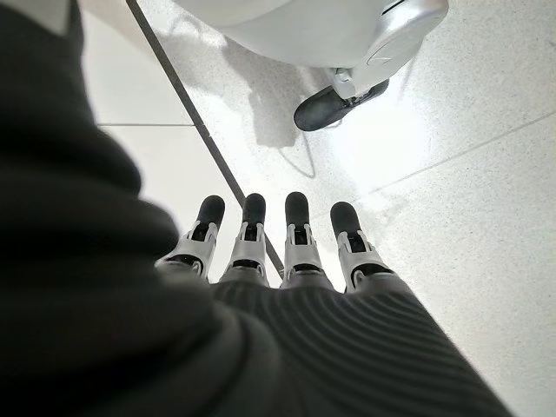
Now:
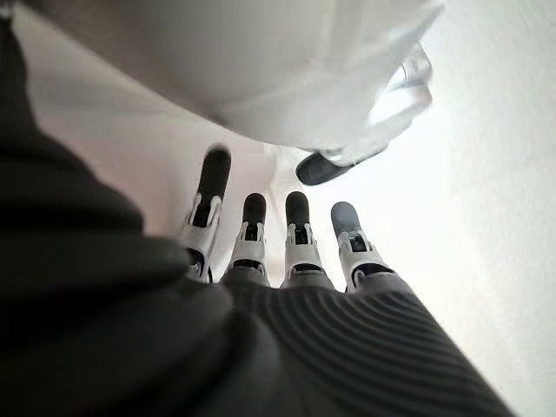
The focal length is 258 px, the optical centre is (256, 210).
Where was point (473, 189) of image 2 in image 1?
[393, 187]
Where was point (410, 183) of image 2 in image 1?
[336, 181]
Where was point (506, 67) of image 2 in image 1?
[420, 69]
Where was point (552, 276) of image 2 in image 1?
[476, 273]
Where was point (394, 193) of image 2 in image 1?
[323, 190]
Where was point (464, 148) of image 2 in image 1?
[382, 148]
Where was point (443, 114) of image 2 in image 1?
[362, 116]
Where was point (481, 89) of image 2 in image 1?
[396, 91]
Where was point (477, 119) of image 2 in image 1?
[393, 121]
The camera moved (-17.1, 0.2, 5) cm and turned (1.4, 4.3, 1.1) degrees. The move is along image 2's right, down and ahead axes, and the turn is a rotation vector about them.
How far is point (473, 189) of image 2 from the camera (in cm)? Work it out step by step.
In image 1: (393, 187)
Lens distortion: small
Corrected for the turn = (393, 187) rotated by (-1.4, -4.3, -1.1) degrees = (368, 192)
Shift in x = 368 - 473 = -105 px
Pixels from centre = 368 - 256 = 112 px
Depth = (focal length * move right - pixels from centre * move ahead) / shift = (258 * (-17.1) - 112 * 5) / (-105) = (-4411.8 - 560) / (-105) = -4971.8 / (-105) = 47.4 cm
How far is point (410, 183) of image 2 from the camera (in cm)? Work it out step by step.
In image 1: (336, 181)
Lens distortion: small
Corrected for the turn = (336, 181) rotated by (-1.4, -4.3, -1.1) degrees = (315, 187)
Shift in x = 315 - 410 = -95 px
Pixels from centre = 315 - 256 = 59 px
Depth = (focal length * move right - pixels from centre * move ahead) / shift = (258 * (-17.1) - 59 * 5) / (-95) = (-4411.8 - 295) / (-95) = -4706.8 / (-95) = 49.5 cm
